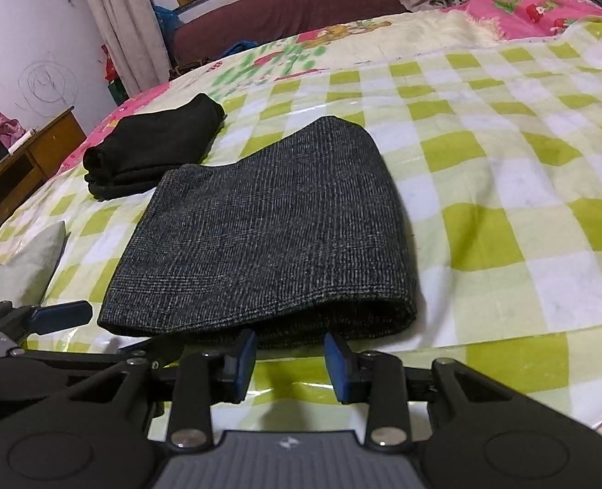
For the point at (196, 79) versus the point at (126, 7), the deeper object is the point at (126, 7).
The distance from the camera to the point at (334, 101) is 48 cm.
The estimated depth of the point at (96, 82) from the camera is 210 cm.
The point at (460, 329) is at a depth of 18 cm.
